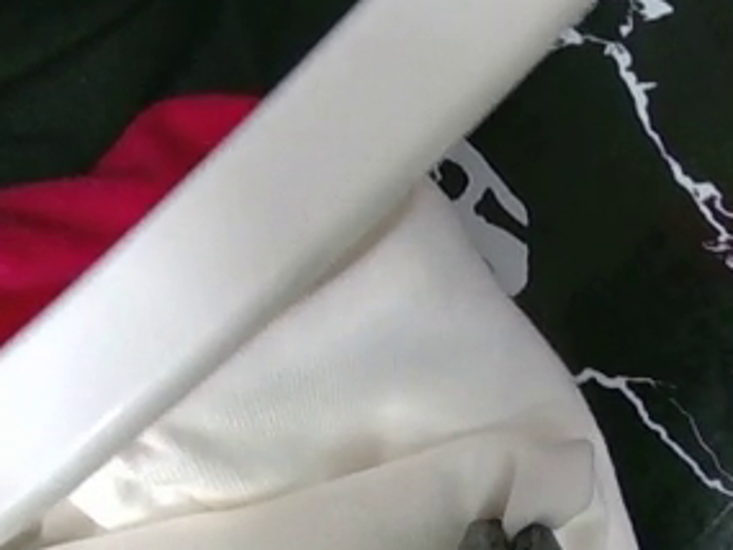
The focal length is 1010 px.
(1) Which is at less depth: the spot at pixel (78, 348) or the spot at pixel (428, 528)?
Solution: spot at pixel (78, 348)
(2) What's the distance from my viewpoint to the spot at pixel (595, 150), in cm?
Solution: 16.2
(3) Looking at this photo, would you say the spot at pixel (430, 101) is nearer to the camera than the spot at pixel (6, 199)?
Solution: yes
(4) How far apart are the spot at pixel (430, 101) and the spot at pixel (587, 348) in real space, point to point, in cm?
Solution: 9.0
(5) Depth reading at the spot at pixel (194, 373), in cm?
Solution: 8.5
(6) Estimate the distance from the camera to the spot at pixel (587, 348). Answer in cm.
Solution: 16.0
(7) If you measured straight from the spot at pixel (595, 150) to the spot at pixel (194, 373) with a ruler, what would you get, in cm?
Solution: 9.6
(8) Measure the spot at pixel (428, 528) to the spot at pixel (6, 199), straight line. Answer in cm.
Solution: 7.2
